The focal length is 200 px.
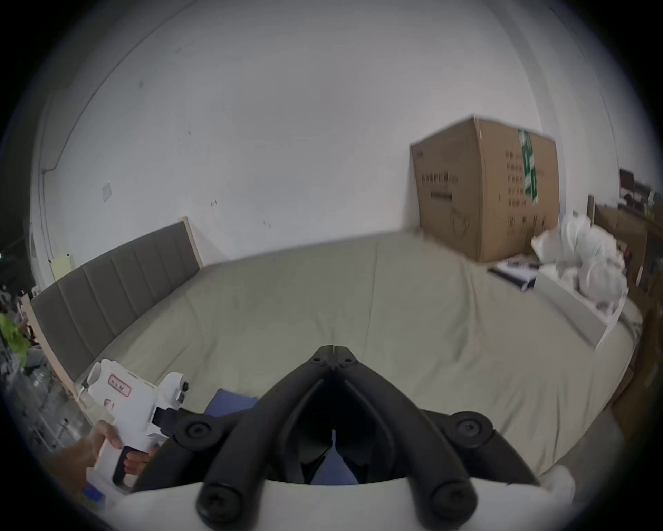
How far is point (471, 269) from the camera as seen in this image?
21.27 inches

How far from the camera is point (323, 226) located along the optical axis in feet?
3.744

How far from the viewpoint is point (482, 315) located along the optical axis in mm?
348

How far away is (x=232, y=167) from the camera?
1.006m

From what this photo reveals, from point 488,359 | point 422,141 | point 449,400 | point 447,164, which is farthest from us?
point 422,141

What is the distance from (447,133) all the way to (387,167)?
0.464 m

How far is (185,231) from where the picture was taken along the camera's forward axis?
108.9cm

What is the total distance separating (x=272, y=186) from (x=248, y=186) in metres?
0.155

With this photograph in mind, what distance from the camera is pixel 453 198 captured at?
0.662 meters

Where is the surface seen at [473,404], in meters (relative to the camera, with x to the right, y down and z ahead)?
(0.211, 0.206, 0.191)

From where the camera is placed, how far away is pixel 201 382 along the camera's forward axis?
30.6cm

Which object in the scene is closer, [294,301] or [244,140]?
[294,301]

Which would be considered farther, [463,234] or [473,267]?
[463,234]

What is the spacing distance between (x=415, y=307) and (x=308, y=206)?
86.2cm

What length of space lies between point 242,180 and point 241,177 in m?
0.027

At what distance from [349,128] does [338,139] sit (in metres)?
0.094

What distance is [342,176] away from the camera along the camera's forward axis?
1031 mm

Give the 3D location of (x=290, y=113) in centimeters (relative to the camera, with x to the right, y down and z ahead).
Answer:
(-22.8, -86.5, 88.6)

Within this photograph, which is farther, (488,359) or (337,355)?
(488,359)

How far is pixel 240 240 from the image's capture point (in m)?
1.180

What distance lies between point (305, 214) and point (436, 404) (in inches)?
42.41

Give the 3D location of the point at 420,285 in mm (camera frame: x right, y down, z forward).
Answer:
(257, 56, 524)

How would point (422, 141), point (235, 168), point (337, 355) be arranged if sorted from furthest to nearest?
point (235, 168)
point (422, 141)
point (337, 355)
